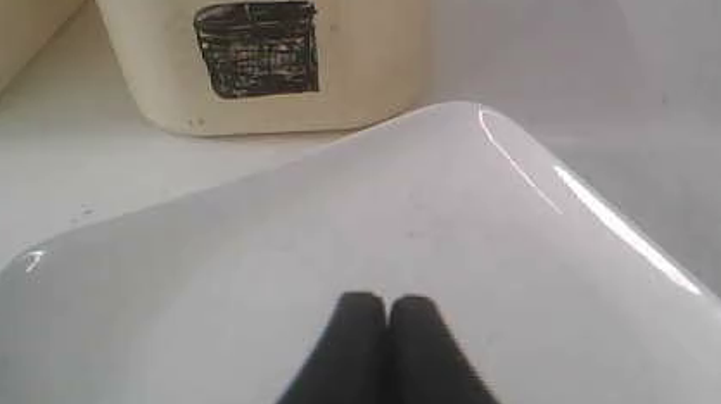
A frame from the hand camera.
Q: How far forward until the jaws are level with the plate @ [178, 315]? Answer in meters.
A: 0.184 m
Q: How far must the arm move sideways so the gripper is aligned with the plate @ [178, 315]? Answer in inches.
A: 3.0 in left
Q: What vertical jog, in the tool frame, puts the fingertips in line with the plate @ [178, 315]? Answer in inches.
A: 4.5 in down
